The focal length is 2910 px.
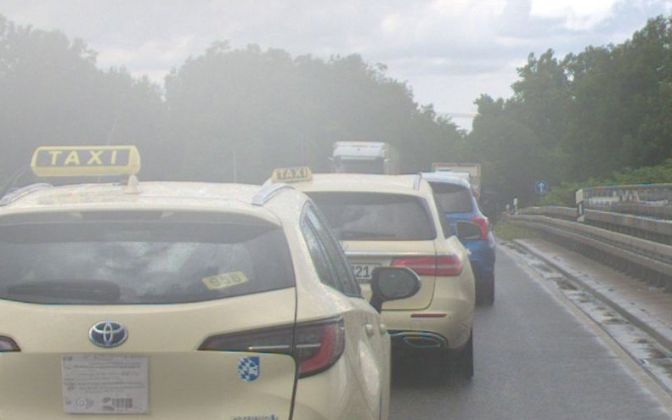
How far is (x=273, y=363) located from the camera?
965 centimetres

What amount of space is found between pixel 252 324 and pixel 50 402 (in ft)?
2.35

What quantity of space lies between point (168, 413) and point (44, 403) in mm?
448

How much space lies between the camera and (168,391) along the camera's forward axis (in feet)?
31.5

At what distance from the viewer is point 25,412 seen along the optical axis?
31.6 feet

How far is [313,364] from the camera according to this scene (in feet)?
31.6

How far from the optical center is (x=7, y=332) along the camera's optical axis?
9.67m

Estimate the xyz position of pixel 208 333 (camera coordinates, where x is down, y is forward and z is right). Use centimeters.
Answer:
(40, 962, -42)

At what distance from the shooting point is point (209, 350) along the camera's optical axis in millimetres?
9628

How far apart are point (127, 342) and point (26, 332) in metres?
0.35

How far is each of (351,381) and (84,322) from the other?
910 millimetres

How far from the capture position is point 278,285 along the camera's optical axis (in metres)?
9.95

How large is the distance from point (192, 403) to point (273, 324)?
1.22 ft

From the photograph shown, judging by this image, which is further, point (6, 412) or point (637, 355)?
point (637, 355)

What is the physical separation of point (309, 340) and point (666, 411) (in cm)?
875

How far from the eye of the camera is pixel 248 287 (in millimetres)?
10624

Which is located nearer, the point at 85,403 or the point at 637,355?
the point at 85,403

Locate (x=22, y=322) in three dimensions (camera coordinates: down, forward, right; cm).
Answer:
(37, 970, -104)

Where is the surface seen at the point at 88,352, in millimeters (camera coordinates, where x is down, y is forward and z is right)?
(464, 9565, -809)

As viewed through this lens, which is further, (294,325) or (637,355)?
(637,355)

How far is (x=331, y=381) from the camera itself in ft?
31.9
